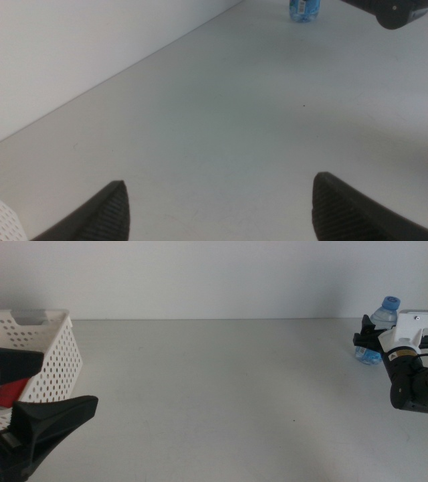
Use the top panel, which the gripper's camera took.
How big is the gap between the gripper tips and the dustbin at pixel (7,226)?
approx 441 millimeters

